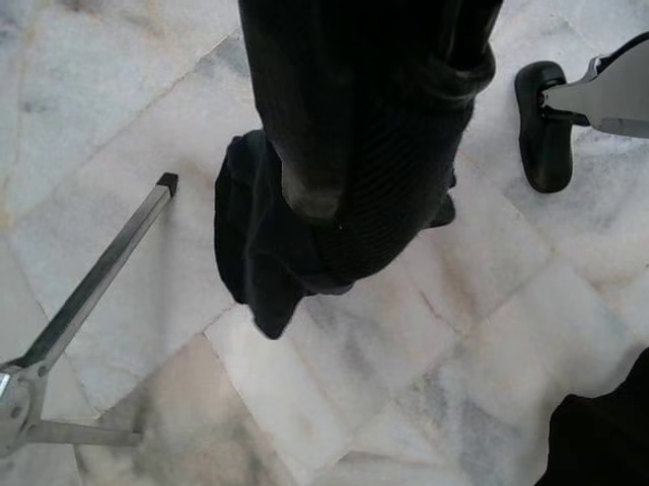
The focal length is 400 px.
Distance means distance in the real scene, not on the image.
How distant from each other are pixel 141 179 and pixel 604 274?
2.380ft

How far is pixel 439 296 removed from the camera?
0.626 meters

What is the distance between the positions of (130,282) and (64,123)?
26.3cm

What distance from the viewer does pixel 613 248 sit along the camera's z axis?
619mm

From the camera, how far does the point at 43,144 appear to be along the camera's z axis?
614mm

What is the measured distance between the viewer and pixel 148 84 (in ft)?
1.994

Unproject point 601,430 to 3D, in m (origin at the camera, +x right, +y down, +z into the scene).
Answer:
(0.377, 0.248, 0.552)

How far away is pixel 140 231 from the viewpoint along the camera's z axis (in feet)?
1.671

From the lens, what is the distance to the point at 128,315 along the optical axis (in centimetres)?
62.8

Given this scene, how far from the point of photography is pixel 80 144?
614 millimetres

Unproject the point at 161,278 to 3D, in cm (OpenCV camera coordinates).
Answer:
(-25.2, 4.5, 62.4)

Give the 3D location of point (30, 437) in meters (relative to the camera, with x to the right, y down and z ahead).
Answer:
(-0.269, 0.172, 0.369)

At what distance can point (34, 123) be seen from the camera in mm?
612

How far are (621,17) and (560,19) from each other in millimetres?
87

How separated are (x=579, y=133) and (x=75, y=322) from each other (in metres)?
0.708

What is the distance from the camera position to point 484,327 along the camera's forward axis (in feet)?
2.064

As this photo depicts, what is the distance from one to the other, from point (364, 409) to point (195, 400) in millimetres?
267

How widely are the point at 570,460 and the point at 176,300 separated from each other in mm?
629
